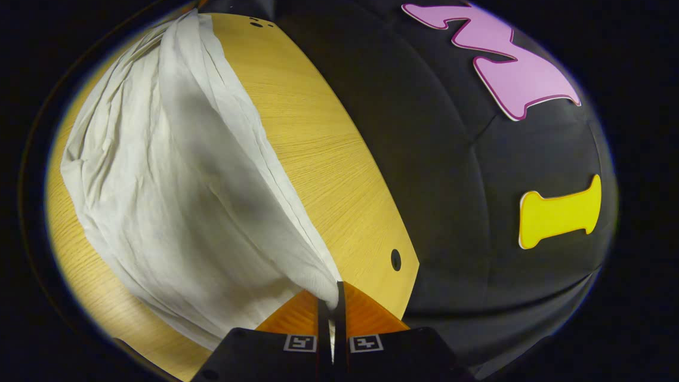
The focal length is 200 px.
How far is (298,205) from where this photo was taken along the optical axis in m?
0.22

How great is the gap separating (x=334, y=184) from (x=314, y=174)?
0.139 ft

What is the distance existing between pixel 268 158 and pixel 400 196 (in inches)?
15.04

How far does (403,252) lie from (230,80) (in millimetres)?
531

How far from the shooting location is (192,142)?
132 mm

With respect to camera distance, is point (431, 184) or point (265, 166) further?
point (431, 184)

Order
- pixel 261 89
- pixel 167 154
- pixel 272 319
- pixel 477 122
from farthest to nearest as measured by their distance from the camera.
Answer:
pixel 477 122, pixel 261 89, pixel 167 154, pixel 272 319

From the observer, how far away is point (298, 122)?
0.951 ft

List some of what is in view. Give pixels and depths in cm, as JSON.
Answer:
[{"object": "worktop", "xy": [325, 160], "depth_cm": 30.3}]

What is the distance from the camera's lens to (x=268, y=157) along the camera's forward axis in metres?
0.21

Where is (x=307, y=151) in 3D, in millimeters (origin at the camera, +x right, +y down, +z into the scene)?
(-47, -66, 278)

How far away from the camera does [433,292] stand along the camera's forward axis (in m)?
0.46

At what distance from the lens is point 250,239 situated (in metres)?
0.15

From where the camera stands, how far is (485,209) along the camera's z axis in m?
0.36

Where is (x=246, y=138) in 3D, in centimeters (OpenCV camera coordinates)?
(-10.4, -7.0, 19.3)

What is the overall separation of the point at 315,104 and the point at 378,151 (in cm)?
20.8

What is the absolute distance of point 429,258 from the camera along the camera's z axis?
0.51 m

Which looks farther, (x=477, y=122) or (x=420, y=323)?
(x=420, y=323)
